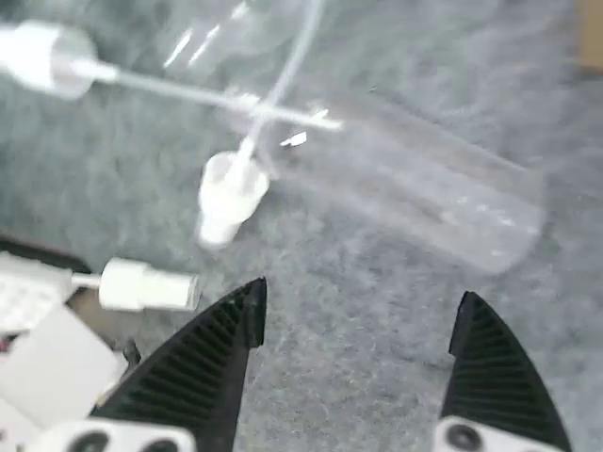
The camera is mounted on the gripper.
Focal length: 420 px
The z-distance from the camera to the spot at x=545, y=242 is 0.190 m.
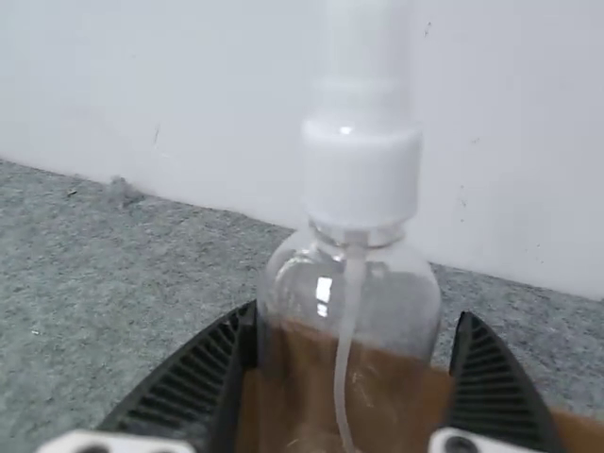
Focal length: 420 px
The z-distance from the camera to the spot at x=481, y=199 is 0.241 m.
